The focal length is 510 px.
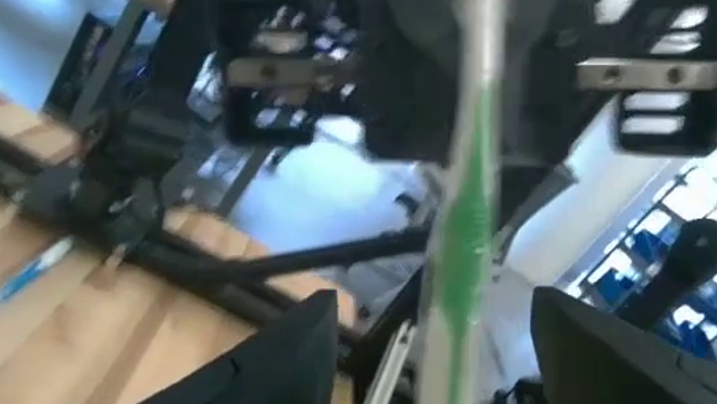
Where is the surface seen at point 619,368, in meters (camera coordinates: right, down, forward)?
(0.037, 0.024, 0.070)

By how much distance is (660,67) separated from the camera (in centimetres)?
17.3

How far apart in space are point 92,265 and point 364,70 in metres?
0.473

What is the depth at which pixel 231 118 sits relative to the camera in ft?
0.671

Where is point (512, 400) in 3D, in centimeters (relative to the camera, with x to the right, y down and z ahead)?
(21.5, 27.7, 69.4)

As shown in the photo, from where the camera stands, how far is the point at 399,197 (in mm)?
2741

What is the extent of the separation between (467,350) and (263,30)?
0.458ft

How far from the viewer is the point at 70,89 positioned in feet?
7.180

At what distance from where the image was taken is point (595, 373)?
76 millimetres

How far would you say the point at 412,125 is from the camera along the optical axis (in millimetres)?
174

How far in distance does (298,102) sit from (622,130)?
126 mm

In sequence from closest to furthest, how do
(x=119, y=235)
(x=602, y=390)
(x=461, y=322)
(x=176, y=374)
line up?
(x=602, y=390) → (x=461, y=322) → (x=176, y=374) → (x=119, y=235)

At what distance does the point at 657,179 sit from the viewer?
4376mm

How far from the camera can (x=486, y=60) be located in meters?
0.104

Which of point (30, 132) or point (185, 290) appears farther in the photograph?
point (30, 132)

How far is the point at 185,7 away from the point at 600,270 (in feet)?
15.920

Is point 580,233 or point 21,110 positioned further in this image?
point 580,233
